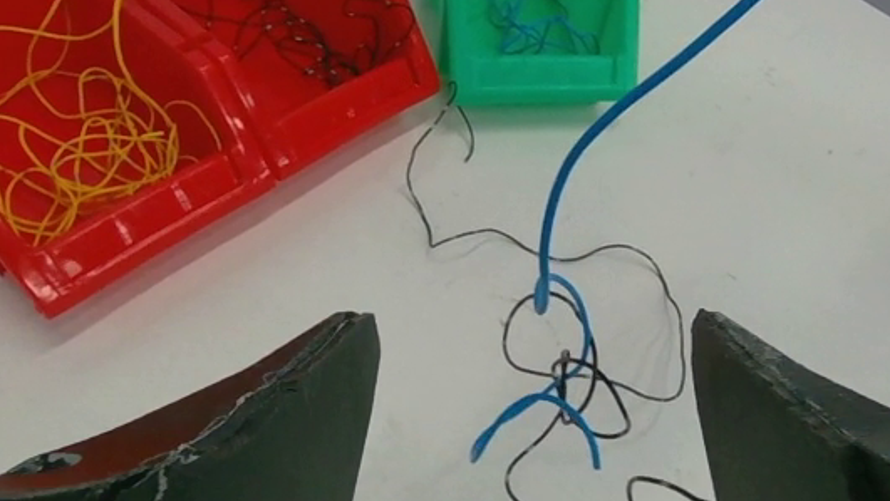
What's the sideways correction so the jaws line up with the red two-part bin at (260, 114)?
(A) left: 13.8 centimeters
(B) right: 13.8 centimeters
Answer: (A) left: 13.8 centimeters
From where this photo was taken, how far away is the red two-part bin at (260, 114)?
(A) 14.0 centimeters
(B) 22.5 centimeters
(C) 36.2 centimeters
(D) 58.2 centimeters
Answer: (C) 36.2 centimeters
